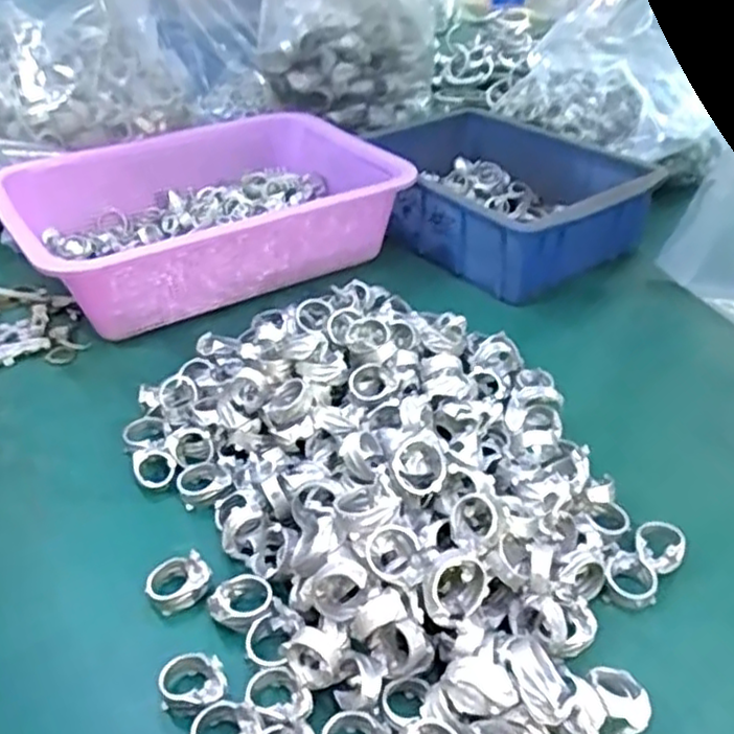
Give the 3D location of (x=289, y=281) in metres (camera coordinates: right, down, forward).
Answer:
(-0.063, -0.069, 0.596)

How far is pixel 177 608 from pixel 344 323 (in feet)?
0.643

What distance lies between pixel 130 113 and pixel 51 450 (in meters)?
0.349

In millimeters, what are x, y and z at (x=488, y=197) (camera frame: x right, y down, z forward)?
(113, -158, 684)

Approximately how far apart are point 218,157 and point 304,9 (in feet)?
0.571

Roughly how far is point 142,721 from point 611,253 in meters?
0.501

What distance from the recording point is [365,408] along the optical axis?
42.4 cm

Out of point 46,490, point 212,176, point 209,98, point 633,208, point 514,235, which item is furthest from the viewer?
point 209,98

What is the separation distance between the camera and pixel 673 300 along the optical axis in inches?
22.69

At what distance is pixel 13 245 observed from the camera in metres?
0.643

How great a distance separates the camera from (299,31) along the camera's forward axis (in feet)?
2.347

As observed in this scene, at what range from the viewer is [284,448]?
0.404 meters

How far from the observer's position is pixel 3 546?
0.388 m

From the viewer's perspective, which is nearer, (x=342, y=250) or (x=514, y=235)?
(x=514, y=235)

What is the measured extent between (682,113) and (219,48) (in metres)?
0.546

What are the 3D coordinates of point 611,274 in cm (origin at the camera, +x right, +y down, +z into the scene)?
(20.2, -7.7, 60.9)

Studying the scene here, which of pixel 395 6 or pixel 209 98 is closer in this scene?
pixel 395 6

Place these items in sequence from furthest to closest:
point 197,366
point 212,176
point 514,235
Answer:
point 212,176 > point 514,235 > point 197,366

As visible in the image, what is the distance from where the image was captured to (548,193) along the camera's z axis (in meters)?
0.700

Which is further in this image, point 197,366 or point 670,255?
point 670,255

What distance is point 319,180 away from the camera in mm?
677

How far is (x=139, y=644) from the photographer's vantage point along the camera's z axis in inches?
13.46

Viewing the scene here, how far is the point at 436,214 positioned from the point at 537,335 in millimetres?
140
